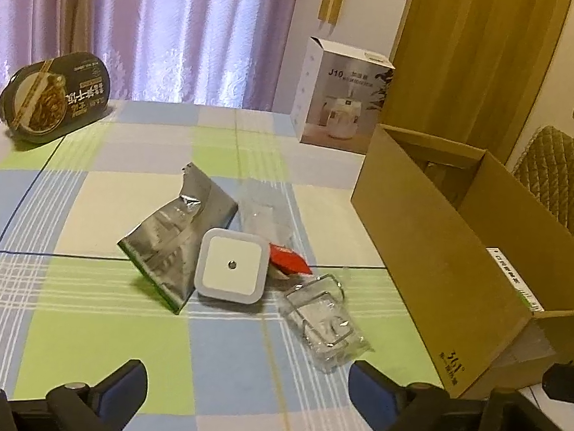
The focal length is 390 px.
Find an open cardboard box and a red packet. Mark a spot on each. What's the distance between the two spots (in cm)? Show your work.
Open cardboard box: pixel (428, 248), depth ≈ 36.8 cm
Red packet: pixel (289, 261), depth ≈ 38.3 cm
Difference across the image ≈ 14.5 cm
Depth difference = 38.3 − 36.8 = 1.5 cm
Distance = √(difference across the image² + depth difference²) = √(14.5² + 1.5²) = 14.6 cm
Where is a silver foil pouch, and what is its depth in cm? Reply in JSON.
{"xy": [173, 237], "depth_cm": 35.5}
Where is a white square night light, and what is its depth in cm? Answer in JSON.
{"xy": [233, 270], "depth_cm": 35.7}
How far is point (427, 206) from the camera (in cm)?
36.5
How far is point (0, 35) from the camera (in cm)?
106.6
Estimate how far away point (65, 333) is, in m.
0.309
